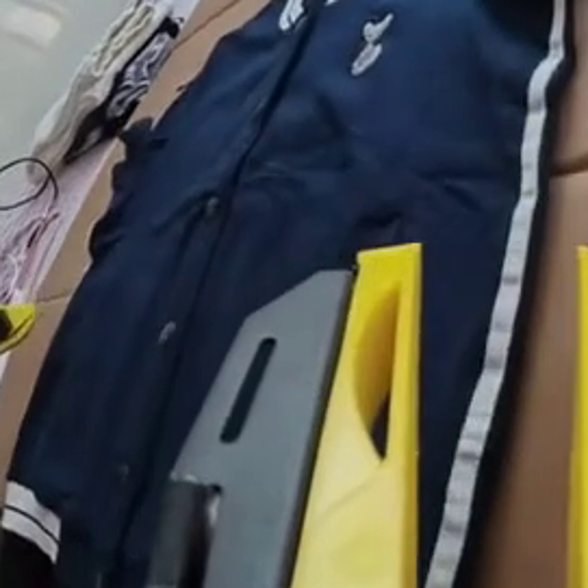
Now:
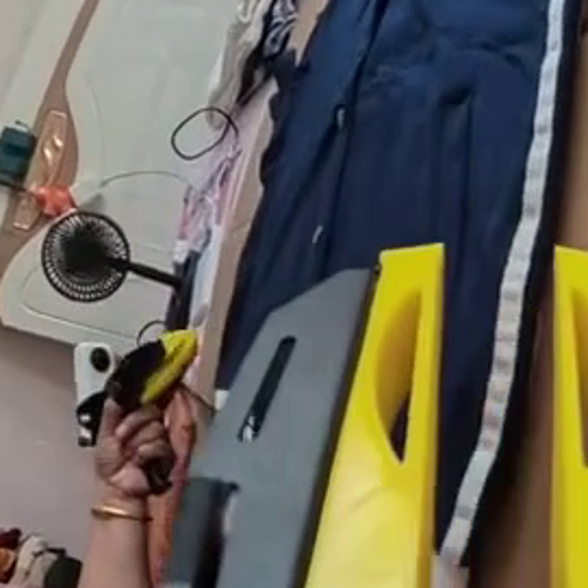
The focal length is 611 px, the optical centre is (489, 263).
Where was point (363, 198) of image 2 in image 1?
[230, 304]
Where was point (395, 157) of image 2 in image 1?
[289, 266]
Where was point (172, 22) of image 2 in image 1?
[5, 59]
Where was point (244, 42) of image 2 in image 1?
[88, 96]
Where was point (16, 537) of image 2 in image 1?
out of view
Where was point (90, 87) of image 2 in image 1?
out of view
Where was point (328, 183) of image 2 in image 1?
[187, 277]
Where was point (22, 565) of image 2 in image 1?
out of view
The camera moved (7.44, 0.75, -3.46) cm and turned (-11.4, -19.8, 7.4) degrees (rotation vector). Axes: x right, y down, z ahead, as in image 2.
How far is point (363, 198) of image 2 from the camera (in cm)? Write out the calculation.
In image 1: (230, 304)
Lens distortion: too large to triangulate
Estimated depth ≈ 49.4 cm
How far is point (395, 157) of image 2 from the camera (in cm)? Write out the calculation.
In image 1: (289, 266)
Lens distortion: too large to triangulate
Estimated depth ≈ 45.3 cm
